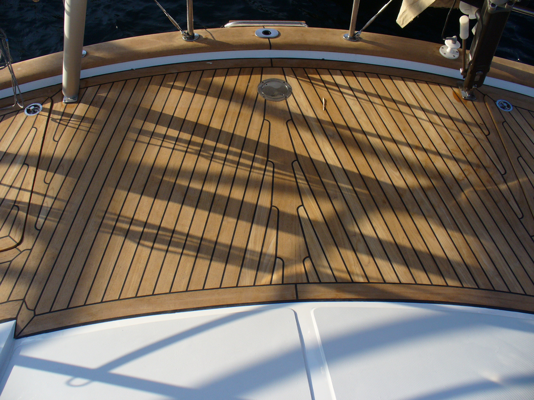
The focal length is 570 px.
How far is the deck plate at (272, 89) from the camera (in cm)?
235.4
